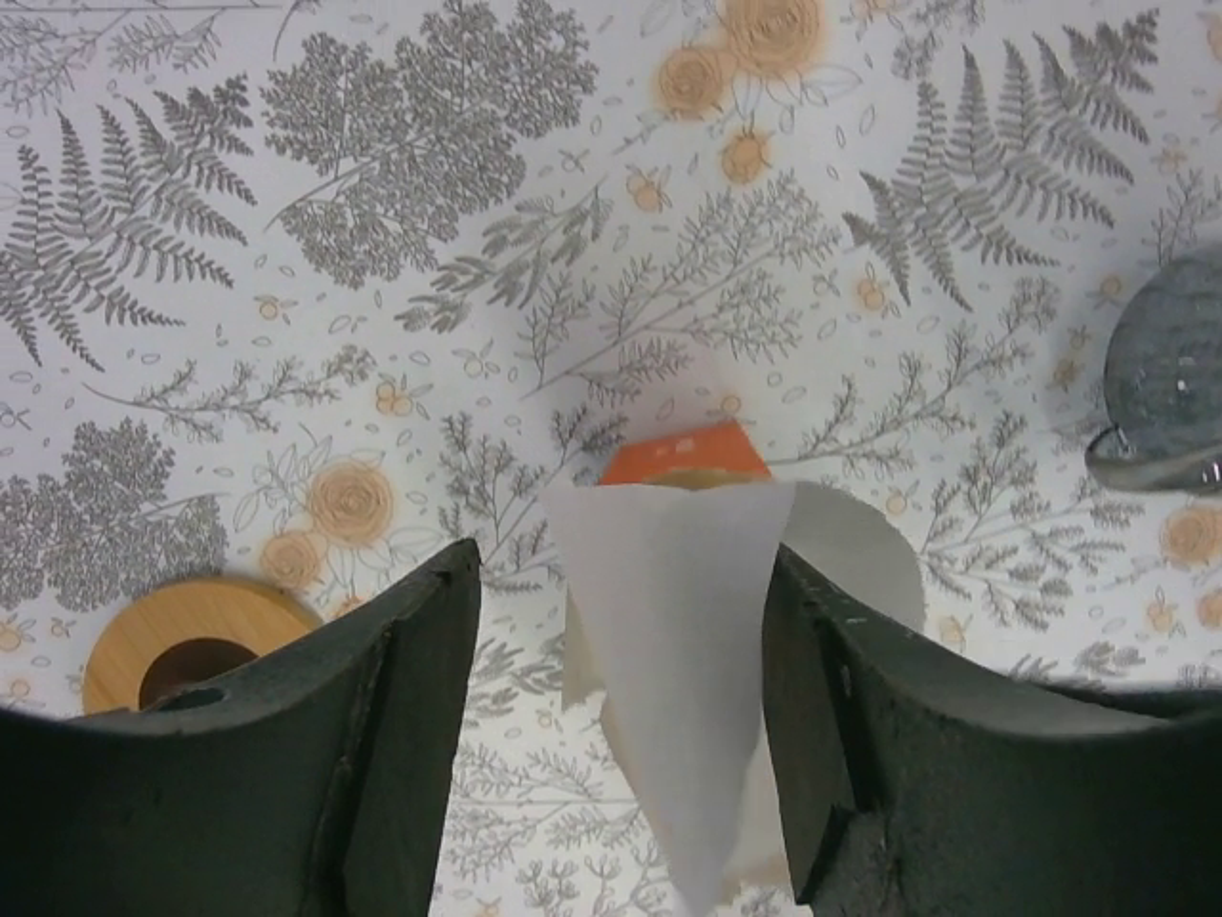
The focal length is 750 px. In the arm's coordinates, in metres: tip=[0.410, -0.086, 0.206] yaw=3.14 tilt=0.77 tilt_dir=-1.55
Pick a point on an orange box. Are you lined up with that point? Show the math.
Orange box: at (718, 447)
Where the gripper would land, going straight down: (626, 470)
Offset right in the image ≈ 0.039 m
Offset up in the image ≈ 0.009 m
Image right, in the arm's axes = (cos(yaw), sin(yaw)) = (cos(3.14), sin(3.14)) = (-1.000, 0.002)
Image up, in the arm's axes = (-sin(yaw), cos(yaw)) = (-0.002, -1.000)
Move = offset right · image right + offset up · image up = 0.039 · (-1.000, 0.002) + 0.009 · (-0.002, -1.000) = (-0.039, -0.009) m
Target = tip + move = (0.410, -0.086) + (-0.039, -0.009) = (0.371, -0.095) m
Length of the move = √((-0.039)² + (-0.009)²) = 0.040 m
Lined up (within 0.02 m)? 0.040 ≥ 0.02, so no
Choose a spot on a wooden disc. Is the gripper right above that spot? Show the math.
Wooden disc: at (193, 629)
Where the gripper would land, going straight down: (626, 470)
Offset right in the image ≈ -0.197 m
Offset up in the image ≈ -0.073 m
Image right, in the arm's axes = (cos(yaw), sin(yaw)) = (cos(3.14), sin(3.14)) = (-1.000, 0.002)
Image up, in the arm's axes = (-sin(yaw), cos(yaw)) = (-0.002, -1.000)
Move = offset right · image right + offset up · image up = -0.197 · (-1.000, 0.002) + (-0.073) · (-0.002, -1.000) = (0.197, 0.073) m
Target = tip + move = (0.410, -0.086) + (0.197, 0.073) = (0.607, -0.013) m
Length of the move = √(0.197² + 0.073²) = 0.210 m
Lined up (within 0.02 m)? 0.210 ≥ 0.02, so no
